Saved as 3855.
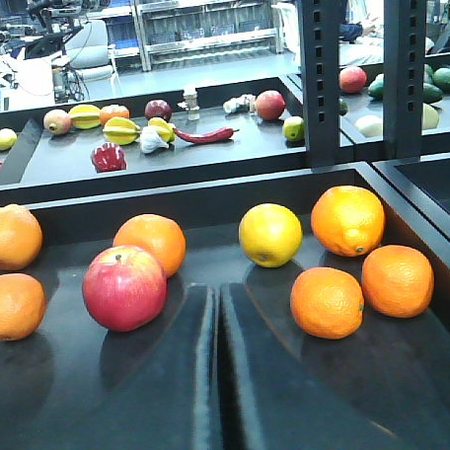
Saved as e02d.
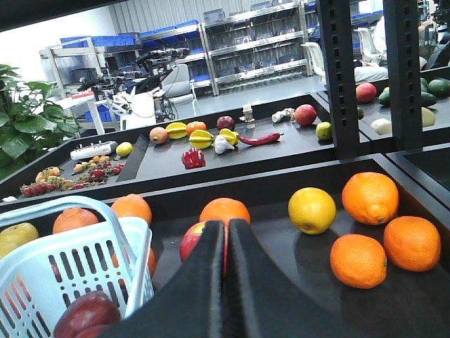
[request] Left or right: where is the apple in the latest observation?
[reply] Right.
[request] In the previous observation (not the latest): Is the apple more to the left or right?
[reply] Left.
